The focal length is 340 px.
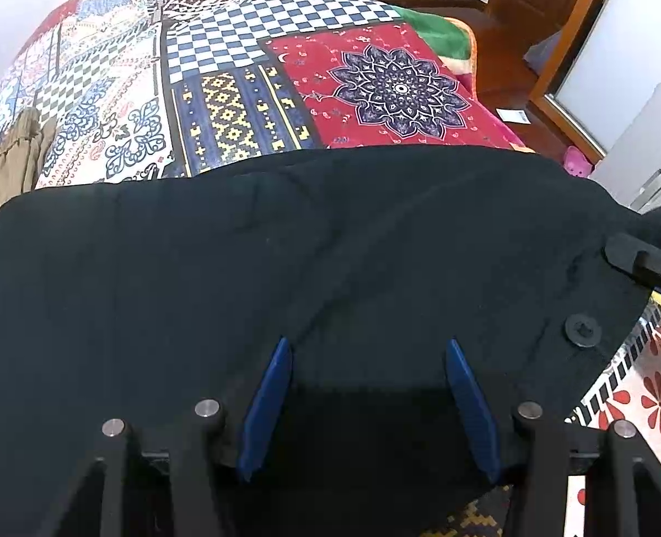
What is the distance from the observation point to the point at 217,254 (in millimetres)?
141

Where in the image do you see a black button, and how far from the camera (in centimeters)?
(583, 330), 13.1 centimeters

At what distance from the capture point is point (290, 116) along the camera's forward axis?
213 mm

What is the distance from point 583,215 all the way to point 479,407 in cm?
16.9

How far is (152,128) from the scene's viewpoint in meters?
0.201

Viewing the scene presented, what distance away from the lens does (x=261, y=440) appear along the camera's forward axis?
80 millimetres

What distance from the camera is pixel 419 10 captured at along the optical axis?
56.75 inches

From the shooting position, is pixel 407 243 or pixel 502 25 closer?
pixel 407 243

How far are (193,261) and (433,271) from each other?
0.342ft

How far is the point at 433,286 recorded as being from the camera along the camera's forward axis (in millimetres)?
139

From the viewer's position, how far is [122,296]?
12.7 centimetres

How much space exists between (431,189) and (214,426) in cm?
14.9

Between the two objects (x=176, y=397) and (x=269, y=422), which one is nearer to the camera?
(x=269, y=422)

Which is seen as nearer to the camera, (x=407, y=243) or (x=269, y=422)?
(x=269, y=422)

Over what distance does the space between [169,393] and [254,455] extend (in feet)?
0.190

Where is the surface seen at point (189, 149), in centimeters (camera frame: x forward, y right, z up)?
(19.7, -9.3, 7.6)

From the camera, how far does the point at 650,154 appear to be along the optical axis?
0.514 metres

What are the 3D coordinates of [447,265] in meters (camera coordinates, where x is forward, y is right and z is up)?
(0.145, 0.052, 0.001)

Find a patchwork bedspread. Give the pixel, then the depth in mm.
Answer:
(235, 67), 229 mm
